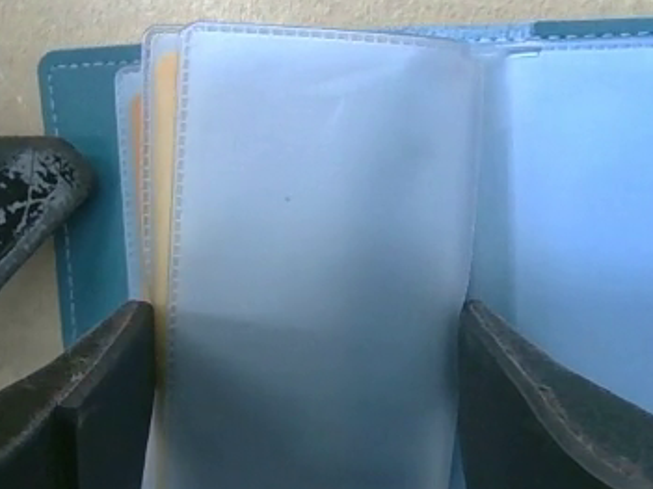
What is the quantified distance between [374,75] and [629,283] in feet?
0.197

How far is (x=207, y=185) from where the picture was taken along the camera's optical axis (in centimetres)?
14.3

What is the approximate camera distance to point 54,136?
0.163 meters

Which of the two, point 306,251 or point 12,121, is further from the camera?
point 12,121

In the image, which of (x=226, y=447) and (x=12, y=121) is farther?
(x=12, y=121)

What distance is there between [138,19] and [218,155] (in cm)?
4.3

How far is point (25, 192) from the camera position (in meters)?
0.153

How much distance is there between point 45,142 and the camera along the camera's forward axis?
158 mm

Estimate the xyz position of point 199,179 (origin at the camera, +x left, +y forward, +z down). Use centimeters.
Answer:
(2.2, 14.3, -1.2)

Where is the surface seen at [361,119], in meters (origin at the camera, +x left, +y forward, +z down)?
(-0.006, 0.140, -0.022)

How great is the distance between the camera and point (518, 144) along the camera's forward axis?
14.7 centimetres

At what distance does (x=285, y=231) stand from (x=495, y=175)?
0.131 feet

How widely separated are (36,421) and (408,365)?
7.2cm

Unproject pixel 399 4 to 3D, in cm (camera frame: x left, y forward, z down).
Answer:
(-1.4, 15.4, -4.6)

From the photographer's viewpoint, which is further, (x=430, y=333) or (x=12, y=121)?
(x=12, y=121)

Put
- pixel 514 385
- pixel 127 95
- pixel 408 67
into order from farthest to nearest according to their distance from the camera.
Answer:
pixel 127 95 → pixel 408 67 → pixel 514 385

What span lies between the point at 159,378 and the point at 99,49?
7.1 centimetres

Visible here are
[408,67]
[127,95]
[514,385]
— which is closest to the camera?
[514,385]

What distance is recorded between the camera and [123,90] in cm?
16.3

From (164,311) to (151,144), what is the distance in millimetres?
31

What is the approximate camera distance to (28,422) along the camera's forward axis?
8.7 cm

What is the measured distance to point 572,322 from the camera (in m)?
0.150

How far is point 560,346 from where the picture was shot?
151mm
